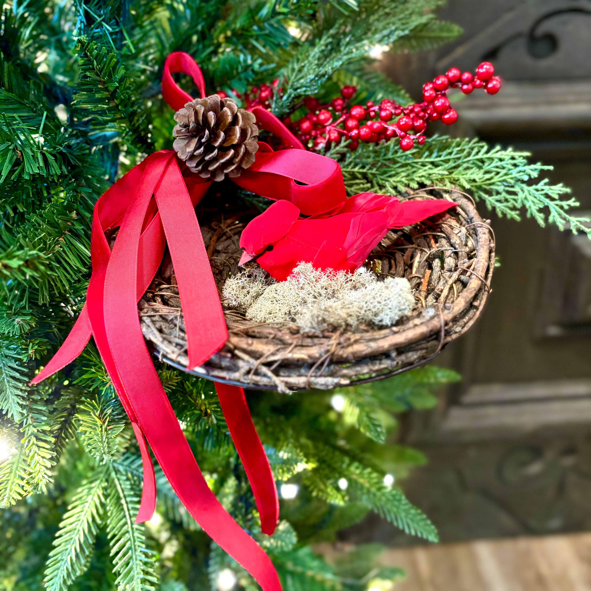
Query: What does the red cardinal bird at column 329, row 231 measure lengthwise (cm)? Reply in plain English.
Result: Roughly 13.0 centimeters at its longest.
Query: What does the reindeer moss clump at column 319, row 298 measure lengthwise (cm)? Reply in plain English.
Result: Roughly 10.8 centimeters at its longest.
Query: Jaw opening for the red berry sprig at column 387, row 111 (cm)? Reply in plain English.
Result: Close to 3.3 centimeters.
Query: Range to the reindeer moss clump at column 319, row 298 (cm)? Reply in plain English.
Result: 43.6 centimeters, roughly.
